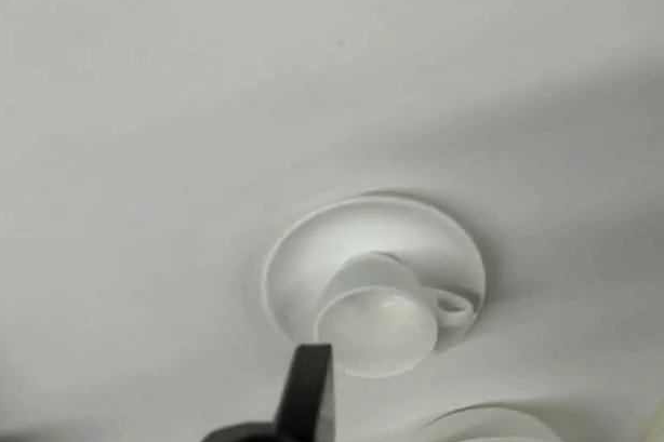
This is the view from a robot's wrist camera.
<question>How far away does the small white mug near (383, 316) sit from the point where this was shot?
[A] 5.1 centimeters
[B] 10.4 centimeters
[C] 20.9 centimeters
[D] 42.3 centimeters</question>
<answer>D</answer>
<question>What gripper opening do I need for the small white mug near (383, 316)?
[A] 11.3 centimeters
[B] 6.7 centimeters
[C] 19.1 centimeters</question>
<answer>B</answer>
